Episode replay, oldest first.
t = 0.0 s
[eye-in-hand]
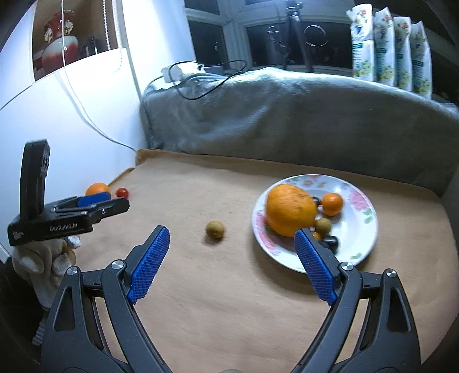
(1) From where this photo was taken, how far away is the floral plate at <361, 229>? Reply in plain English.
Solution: I'd say 18.5 centimeters.
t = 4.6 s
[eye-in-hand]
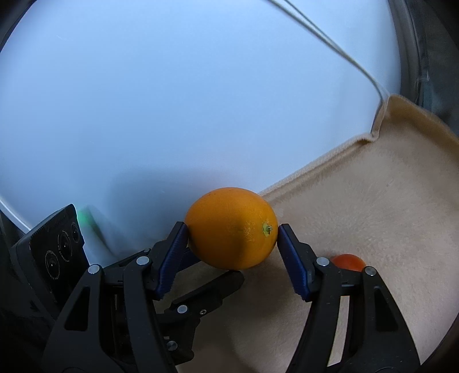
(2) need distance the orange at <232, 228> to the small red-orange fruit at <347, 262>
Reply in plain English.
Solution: 8.2 centimeters or so.
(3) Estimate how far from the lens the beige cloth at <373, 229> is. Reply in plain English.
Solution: Looks like 10.6 centimeters.
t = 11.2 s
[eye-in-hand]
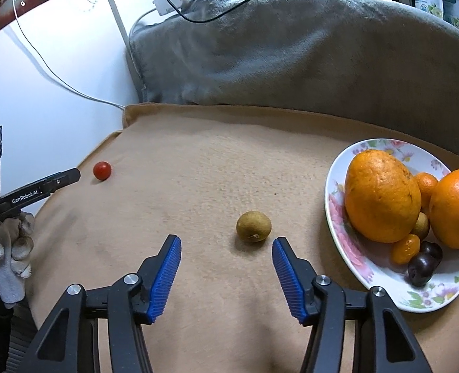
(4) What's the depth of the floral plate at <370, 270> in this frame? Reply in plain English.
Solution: It's 10.6 centimeters away.
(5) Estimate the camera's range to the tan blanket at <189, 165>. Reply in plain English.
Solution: Maybe 26.0 centimeters.
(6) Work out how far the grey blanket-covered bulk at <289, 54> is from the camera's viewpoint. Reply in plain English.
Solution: Close to 20.1 centimeters.
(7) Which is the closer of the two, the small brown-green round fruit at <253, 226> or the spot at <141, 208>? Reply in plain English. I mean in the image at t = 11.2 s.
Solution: I'd say the small brown-green round fruit at <253, 226>.
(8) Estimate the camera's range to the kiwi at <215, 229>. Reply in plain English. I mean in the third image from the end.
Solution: That's 24.2 centimeters.
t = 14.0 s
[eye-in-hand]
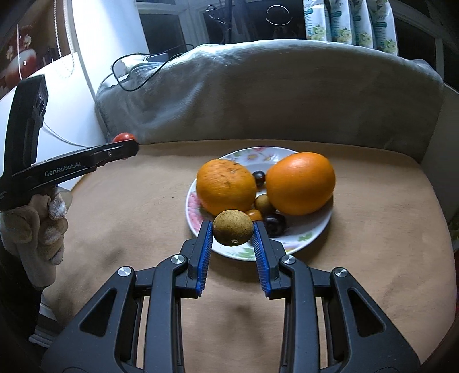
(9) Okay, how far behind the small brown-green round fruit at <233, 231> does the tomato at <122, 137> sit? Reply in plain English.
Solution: Just about 6.1 centimeters.
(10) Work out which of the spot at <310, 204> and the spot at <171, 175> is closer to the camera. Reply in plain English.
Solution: It looks like the spot at <310, 204> is nearer.
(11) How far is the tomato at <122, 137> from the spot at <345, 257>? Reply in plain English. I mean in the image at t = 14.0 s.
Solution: About 28.1 centimeters apart.
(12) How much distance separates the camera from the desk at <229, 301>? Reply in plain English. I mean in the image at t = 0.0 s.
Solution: Estimated at 17.1 centimeters.
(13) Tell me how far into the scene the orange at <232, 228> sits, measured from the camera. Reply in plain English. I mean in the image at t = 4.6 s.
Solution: The depth is 9.9 centimeters.
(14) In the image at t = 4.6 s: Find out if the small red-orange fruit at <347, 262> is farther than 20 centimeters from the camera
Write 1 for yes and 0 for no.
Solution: 0
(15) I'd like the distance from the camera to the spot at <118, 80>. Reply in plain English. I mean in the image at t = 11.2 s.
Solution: Its depth is about 36.1 centimeters.
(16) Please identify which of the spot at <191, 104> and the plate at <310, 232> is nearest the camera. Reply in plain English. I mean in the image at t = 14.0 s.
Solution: I'd say the plate at <310, 232>.
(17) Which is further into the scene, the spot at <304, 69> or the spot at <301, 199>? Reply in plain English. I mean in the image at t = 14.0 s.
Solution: The spot at <304, 69> is the farther one.
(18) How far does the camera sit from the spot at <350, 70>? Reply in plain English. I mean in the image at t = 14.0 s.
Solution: Somewhere near 17.5 centimeters.
